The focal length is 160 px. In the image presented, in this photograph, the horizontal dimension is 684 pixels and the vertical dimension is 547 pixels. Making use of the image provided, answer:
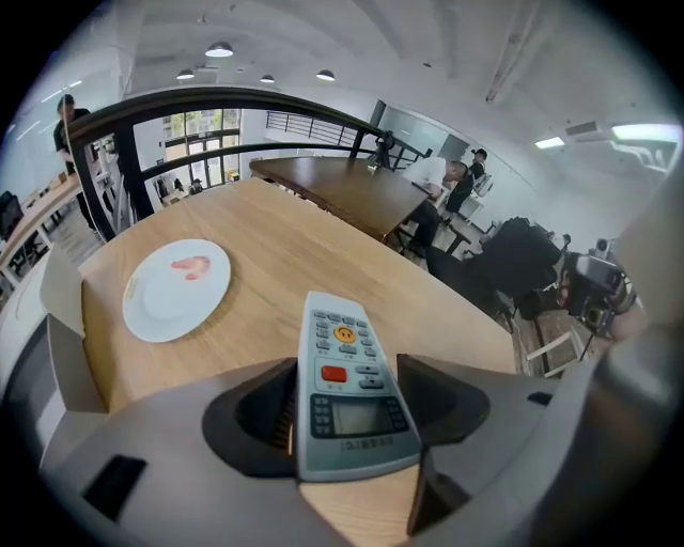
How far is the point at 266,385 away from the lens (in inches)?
2.74

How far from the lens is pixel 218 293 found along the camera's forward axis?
6.22 inches

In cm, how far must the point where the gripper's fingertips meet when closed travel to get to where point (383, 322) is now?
11.1

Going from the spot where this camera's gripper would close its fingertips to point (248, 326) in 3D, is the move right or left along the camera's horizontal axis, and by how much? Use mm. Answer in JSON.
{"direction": "left", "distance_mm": 113}

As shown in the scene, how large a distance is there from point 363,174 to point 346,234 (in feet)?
2.146

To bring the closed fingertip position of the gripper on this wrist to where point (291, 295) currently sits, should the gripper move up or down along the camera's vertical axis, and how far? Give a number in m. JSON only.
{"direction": "up", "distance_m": 0.031}

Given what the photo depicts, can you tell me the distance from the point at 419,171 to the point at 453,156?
5.945 meters

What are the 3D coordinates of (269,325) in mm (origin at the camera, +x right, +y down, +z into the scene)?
(-83, 52, 164)

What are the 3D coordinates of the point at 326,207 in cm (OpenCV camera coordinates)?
(-5.4, -20.2, 44.1)

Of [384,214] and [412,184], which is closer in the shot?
[384,214]

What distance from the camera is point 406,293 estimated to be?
0.862 ft

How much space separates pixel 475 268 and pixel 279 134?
8.582 metres

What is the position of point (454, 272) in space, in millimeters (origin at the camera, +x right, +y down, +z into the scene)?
(804, -35, 1052)

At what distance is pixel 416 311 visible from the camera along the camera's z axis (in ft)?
0.794

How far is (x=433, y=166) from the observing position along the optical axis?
1136mm

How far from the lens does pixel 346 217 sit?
425 millimetres

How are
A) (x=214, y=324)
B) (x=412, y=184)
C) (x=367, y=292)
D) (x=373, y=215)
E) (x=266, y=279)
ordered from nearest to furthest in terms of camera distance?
(x=214, y=324) < (x=266, y=279) < (x=367, y=292) < (x=373, y=215) < (x=412, y=184)

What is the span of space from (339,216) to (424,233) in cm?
151.8

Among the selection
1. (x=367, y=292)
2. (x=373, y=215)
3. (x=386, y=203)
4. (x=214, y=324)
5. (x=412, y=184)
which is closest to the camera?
(x=214, y=324)

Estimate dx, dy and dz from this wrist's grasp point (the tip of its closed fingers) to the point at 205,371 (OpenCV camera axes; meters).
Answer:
(-0.141, 0.036, 0.002)

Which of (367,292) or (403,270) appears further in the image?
(403,270)

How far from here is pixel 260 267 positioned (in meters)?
0.208

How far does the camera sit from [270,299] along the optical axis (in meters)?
0.184

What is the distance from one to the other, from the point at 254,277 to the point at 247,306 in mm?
43

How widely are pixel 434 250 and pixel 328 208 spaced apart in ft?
3.355

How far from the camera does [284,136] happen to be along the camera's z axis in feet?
17.724
